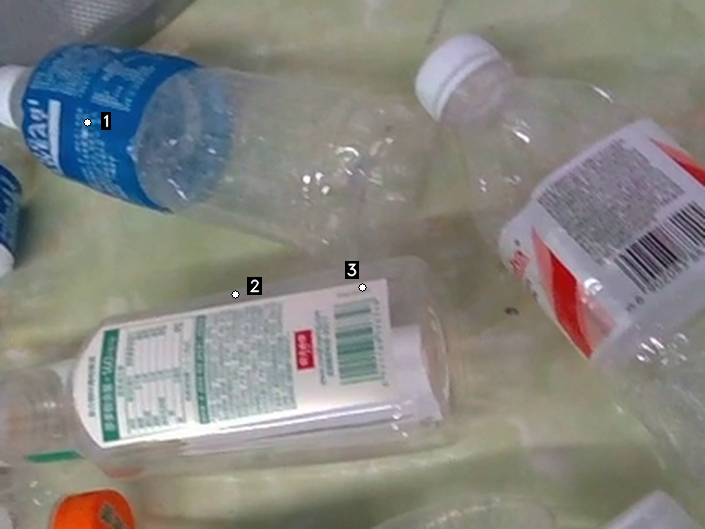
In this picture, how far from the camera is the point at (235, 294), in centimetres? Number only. 24.5
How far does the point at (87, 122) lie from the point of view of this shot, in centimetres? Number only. 28.1
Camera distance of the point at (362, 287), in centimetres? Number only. 22.2
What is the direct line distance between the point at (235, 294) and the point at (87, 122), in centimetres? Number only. 10.0
